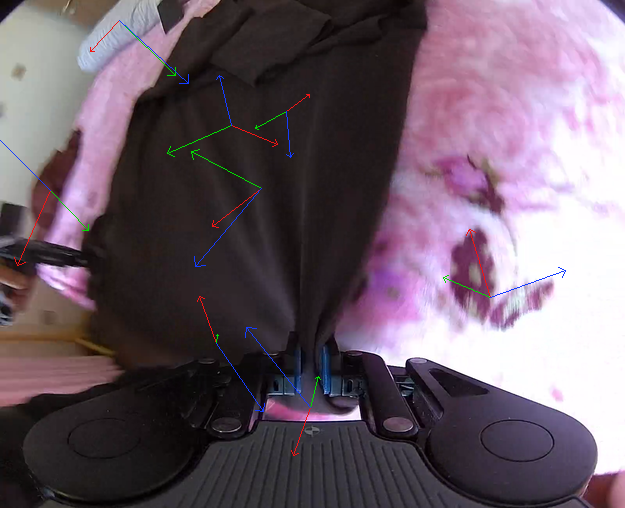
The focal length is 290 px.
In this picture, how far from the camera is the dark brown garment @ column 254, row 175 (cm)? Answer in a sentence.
Looking through the camera, the dark brown garment @ column 254, row 175 is about 23.8 centimetres away.
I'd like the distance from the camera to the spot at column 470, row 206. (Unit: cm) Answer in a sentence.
In camera coordinates, the spot at column 470, row 206 has a depth of 18.3 centimetres.
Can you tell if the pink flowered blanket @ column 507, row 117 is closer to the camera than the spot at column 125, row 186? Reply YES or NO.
YES.
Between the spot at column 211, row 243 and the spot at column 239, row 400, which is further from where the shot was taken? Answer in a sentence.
Of the spot at column 239, row 400 and the spot at column 211, row 243, the more distant from the viewpoint is the spot at column 211, row 243.
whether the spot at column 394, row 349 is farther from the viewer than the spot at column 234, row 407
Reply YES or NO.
YES.
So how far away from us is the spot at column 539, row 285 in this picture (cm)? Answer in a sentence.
The estimated depth of the spot at column 539, row 285 from the camera is 15.3 centimetres.
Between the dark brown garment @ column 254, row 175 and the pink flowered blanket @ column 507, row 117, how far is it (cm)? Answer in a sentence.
The distance of the pink flowered blanket @ column 507, row 117 from the dark brown garment @ column 254, row 175 is about 22.3 centimetres.
